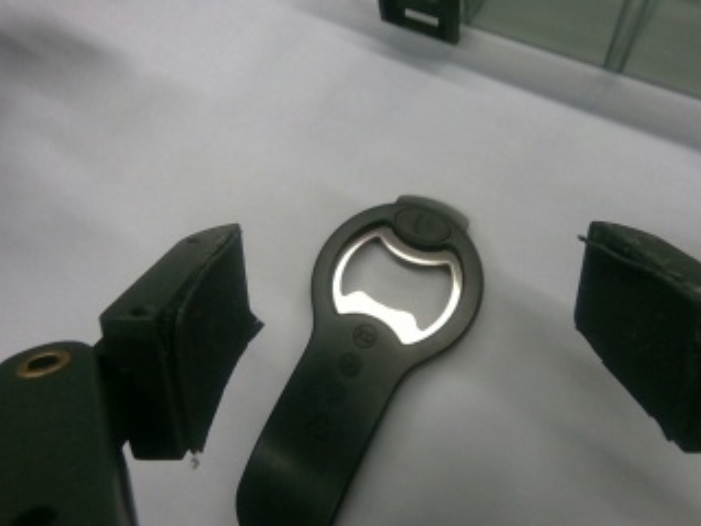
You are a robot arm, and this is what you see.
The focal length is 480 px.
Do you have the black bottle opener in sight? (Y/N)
Y.
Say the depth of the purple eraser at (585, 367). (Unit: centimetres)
No purple eraser in view.
